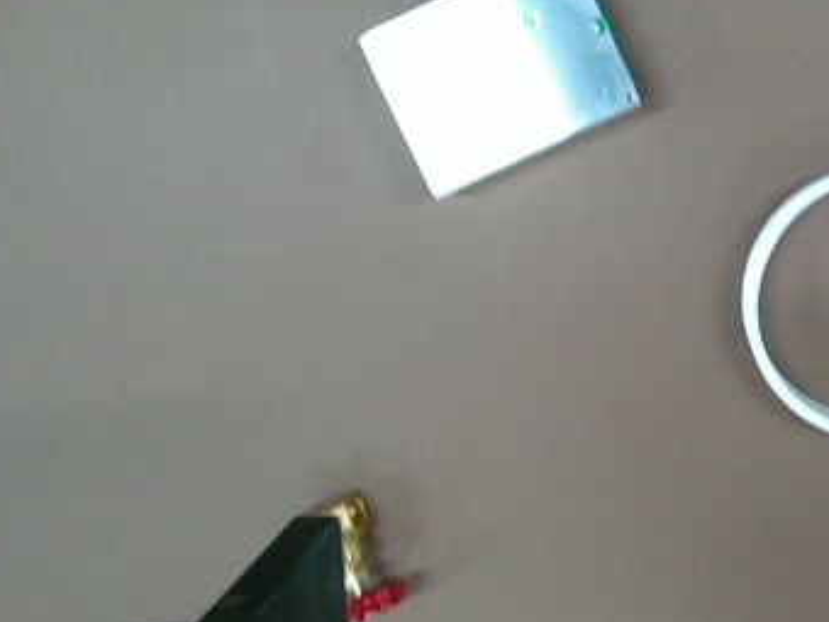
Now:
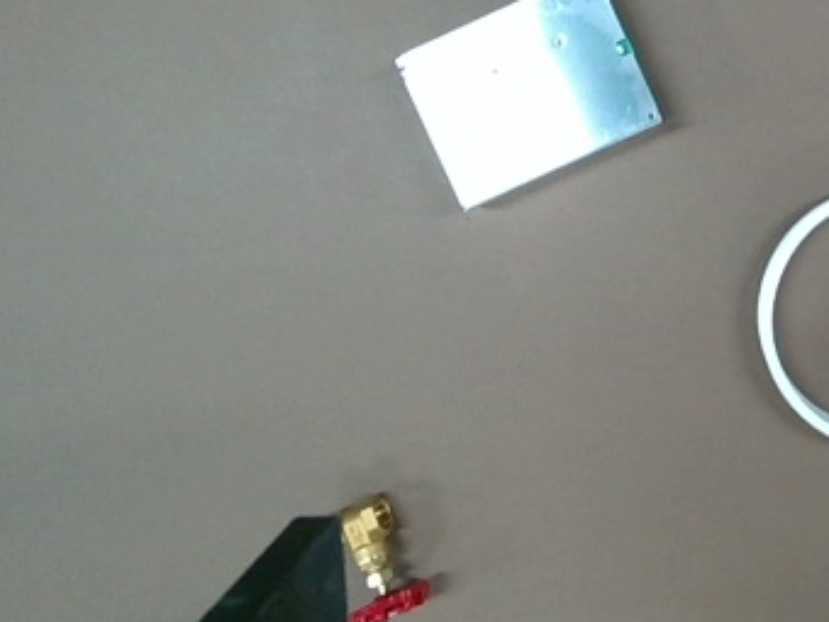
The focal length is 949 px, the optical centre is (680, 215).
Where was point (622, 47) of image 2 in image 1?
[599, 26]
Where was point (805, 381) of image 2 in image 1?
[792, 369]
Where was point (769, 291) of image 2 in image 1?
[754, 277]
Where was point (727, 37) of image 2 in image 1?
[708, 13]
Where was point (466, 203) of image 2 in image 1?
[438, 190]
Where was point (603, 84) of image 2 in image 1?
[578, 64]
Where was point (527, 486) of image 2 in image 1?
[506, 481]
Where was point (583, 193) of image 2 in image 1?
[560, 178]
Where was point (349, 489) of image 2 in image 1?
[322, 486]
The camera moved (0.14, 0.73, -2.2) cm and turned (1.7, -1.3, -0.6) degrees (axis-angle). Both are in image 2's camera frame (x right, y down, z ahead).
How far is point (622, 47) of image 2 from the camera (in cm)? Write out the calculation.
In image 1: (599, 26)
Lens distortion: small
Without the rotation = (599, 26) rotated by (-1.7, 1.3, 0.6) degrees = (623, 55)
Shift in y = 55 - 47 = 8 px, too small to triangulate
Depth by eye ≈ 55.3 cm
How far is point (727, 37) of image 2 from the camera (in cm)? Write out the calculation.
In image 1: (708, 13)
Lens distortion: small
Without the rotation = (708, 13) rotated by (-1.7, 1.3, 0.6) degrees = (731, 42)
Shift in y = 42 - 37 = 5 px, too small to triangulate
Depth by eye ≈ 59.0 cm
